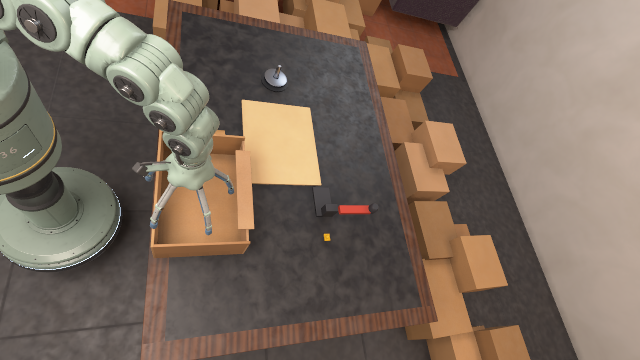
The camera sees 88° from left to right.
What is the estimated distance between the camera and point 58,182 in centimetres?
122.5

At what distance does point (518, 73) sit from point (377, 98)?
1894 mm

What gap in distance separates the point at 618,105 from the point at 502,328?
1646 mm

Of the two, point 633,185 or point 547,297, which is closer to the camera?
point 633,185

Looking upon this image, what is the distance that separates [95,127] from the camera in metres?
1.86

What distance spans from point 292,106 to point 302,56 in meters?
0.33

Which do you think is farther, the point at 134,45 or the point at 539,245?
the point at 539,245

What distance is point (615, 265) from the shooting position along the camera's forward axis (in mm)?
2164

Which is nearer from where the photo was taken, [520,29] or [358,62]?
[358,62]

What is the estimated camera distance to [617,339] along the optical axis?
2142 millimetres

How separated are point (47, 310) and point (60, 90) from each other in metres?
1.19

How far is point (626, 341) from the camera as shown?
2.10m

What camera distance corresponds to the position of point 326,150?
1423 millimetres

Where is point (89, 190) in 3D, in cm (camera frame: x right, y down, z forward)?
(-101.0, 4.6, 146.3)

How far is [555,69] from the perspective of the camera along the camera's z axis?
2560mm

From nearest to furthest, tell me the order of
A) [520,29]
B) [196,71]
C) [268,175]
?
[268,175], [196,71], [520,29]

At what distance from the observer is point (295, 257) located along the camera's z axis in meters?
1.17

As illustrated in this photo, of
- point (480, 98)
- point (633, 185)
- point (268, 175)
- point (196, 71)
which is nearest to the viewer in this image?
point (268, 175)

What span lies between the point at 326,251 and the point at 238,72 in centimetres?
84.4

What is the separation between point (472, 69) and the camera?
3.31m

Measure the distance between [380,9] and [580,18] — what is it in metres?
1.69

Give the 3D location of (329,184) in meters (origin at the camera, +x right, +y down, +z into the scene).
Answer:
(0.039, 0.018, 1.353)

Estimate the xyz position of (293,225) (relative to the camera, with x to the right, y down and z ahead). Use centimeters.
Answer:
(-9.7, 16.6, 122.0)
